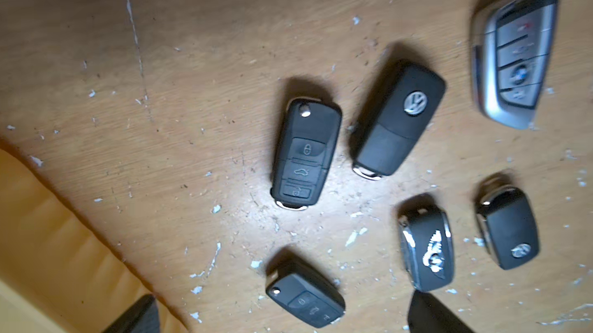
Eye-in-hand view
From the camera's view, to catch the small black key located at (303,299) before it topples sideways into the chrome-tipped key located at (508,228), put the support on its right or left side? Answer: right
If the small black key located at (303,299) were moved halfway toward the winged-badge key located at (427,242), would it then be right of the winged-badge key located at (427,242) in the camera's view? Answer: no
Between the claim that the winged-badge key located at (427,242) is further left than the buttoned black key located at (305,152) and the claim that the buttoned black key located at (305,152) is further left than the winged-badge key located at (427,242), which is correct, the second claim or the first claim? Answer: the second claim
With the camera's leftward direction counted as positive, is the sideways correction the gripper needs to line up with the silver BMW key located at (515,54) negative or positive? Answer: negative
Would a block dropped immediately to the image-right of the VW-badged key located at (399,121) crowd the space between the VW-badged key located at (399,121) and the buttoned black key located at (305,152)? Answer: no
